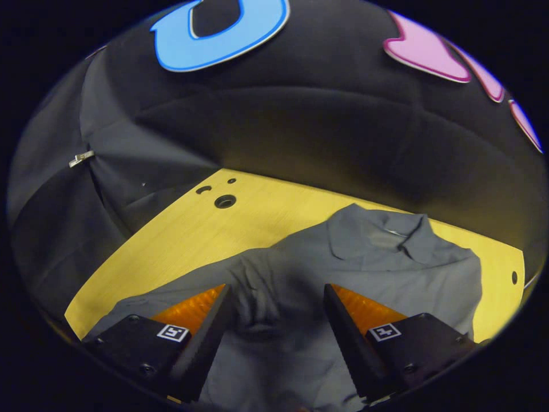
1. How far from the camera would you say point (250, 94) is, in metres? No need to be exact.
0.25 metres.
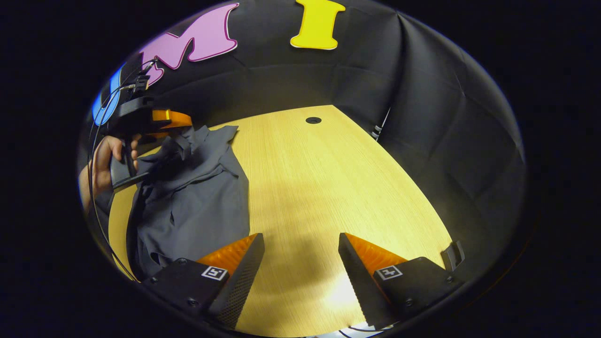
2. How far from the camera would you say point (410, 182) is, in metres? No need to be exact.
0.28 metres.
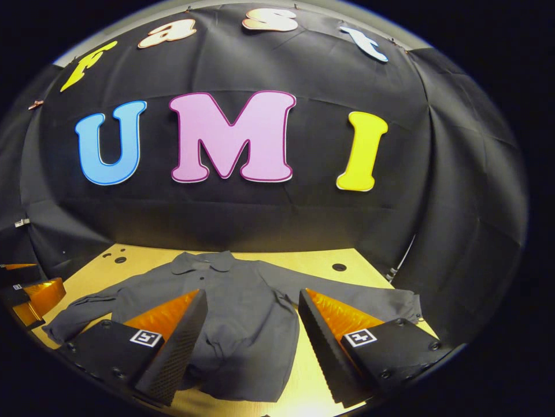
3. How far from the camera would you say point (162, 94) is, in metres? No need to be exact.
0.36 metres.
